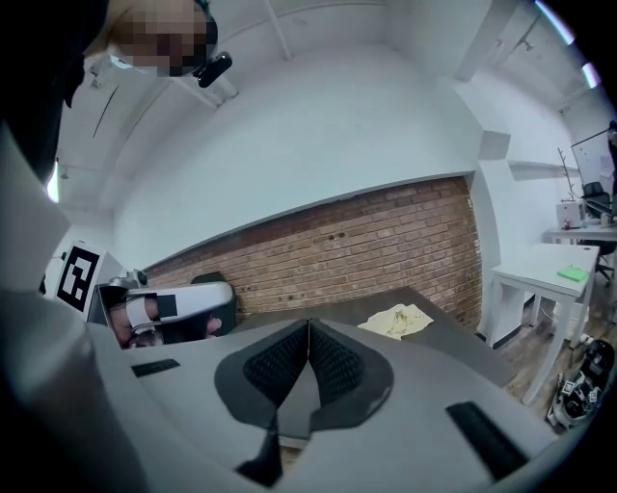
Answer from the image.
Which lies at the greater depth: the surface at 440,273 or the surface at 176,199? the surface at 176,199
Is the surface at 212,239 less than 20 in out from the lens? no
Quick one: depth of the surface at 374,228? 35.0 in
